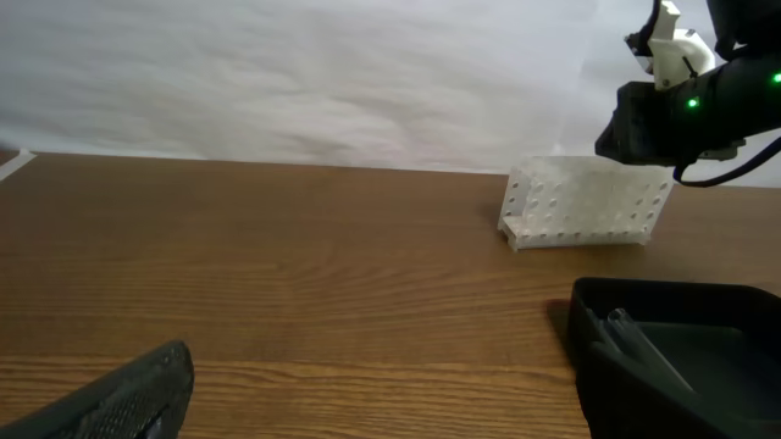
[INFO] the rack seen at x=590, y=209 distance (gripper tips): 42 centimeters
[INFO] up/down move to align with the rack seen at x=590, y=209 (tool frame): down: 11 centimeters
